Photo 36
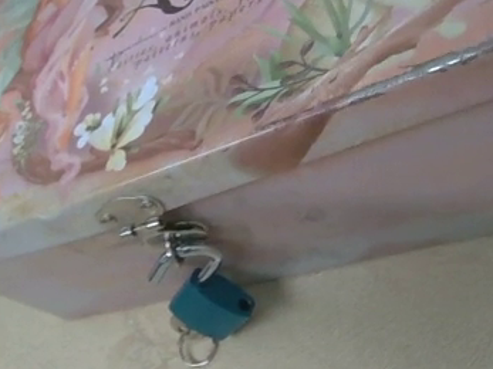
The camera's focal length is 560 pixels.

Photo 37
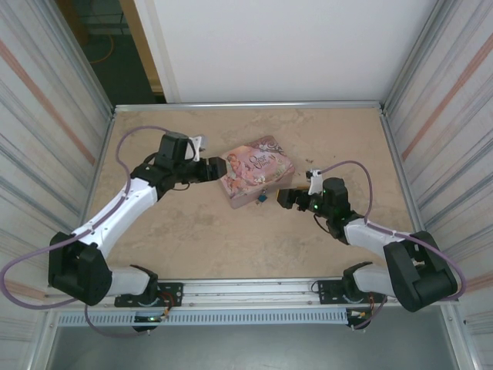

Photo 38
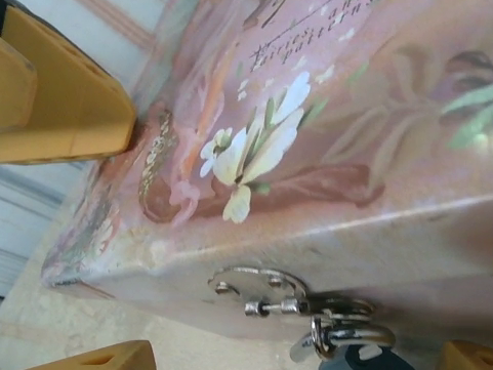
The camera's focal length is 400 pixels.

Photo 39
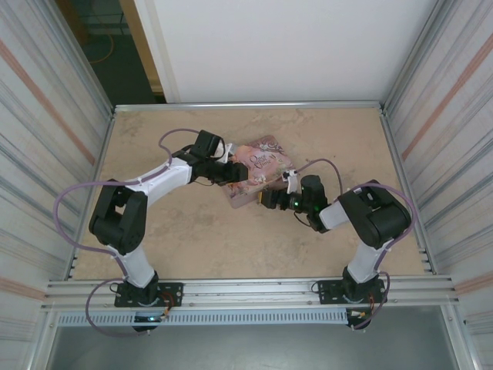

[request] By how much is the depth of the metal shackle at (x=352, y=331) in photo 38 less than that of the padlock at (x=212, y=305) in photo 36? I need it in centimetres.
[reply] 10.9 centimeters
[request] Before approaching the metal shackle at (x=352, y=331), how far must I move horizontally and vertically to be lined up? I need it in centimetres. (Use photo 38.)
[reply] right by 1.1 centimeters / up by 1.4 centimeters
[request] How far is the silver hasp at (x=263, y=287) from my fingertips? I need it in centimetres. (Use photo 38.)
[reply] 2.8 centimeters
